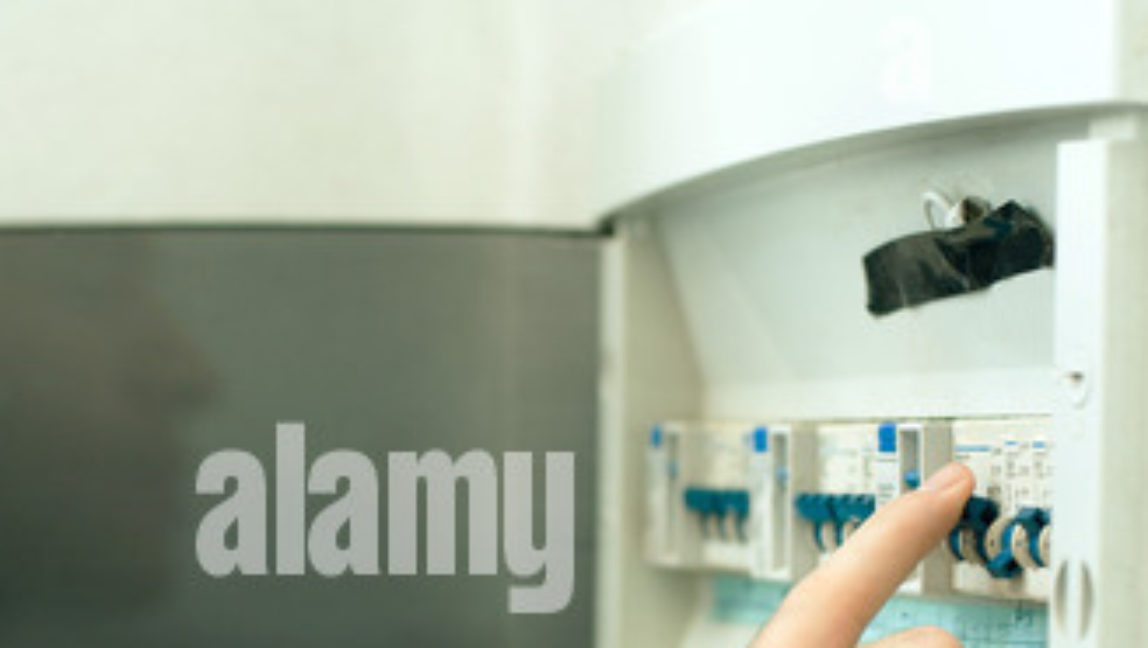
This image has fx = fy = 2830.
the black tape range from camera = 99.0cm
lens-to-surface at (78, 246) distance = 119.4cm
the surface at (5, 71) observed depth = 118.5cm
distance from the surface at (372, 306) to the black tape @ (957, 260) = 29.3cm
